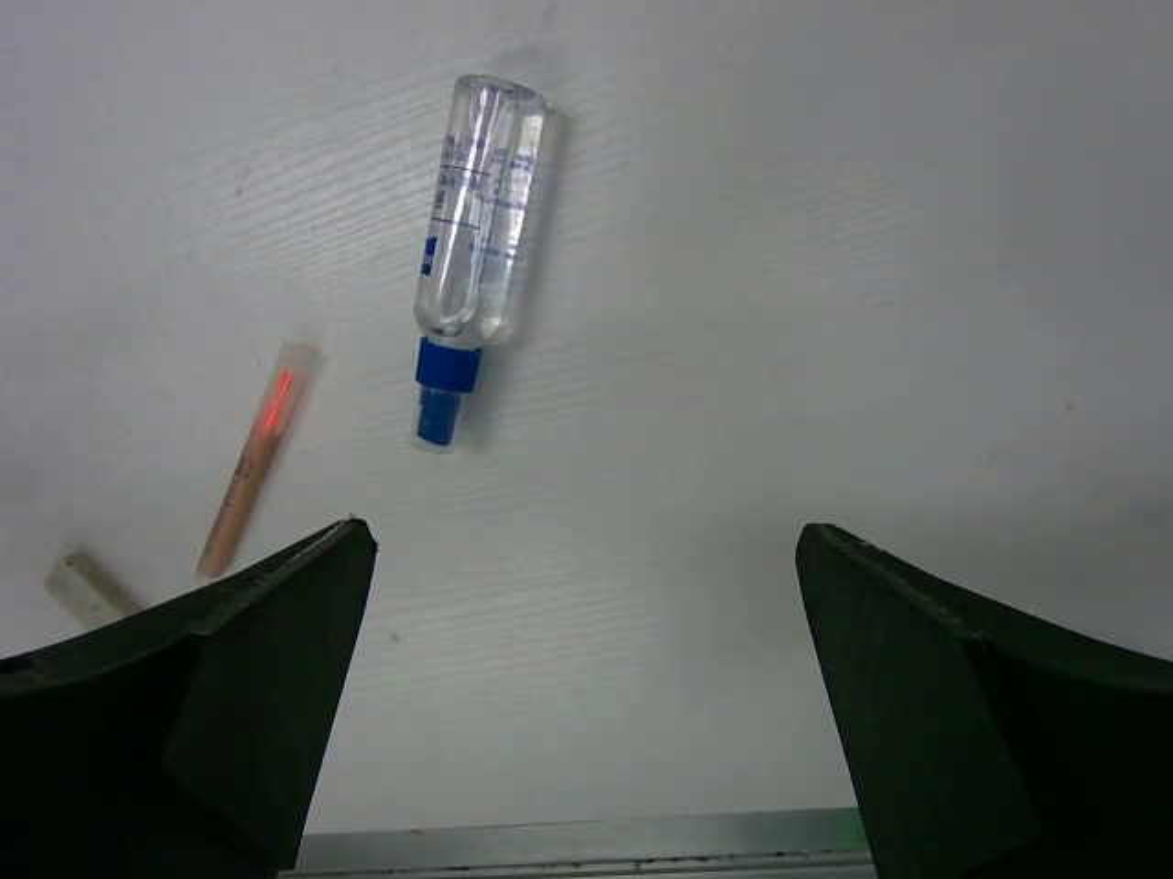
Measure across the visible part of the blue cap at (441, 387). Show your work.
Real size: about 3.7 cm
Opposite edges: (428, 442), (451, 348)
Size in pixels = sqrt((451 - 428)^2 + (442 - 348)^2) = 97 px
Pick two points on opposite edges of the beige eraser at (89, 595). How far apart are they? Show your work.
Real size: about 2.5 cm
Opposite edges: (71, 614), (111, 574)
Size in pixels = sqrt((111 - 71)^2 + (614 - 574)^2) = 57 px
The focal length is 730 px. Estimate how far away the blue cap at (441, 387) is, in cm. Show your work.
Depth = focal length * real size / size in pixels = 730 * 3.7 / 97 = 27.8 cm
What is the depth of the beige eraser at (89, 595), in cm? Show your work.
Depth = focal length * real size / size in pixels = 730 * 2.5 / 57 = 32.0 cm
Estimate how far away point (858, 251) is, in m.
0.243
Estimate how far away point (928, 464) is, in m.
0.250
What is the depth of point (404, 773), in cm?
32.1
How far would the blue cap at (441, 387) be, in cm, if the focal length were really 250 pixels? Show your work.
Depth = focal length * real size / size in pixels = 250 * 3.7 / 97 = 9.5 cm
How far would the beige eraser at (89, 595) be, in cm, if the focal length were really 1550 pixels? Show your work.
Depth = focal length * real size / size in pixels = 1550 * 2.5 / 57 = 68.0 cm
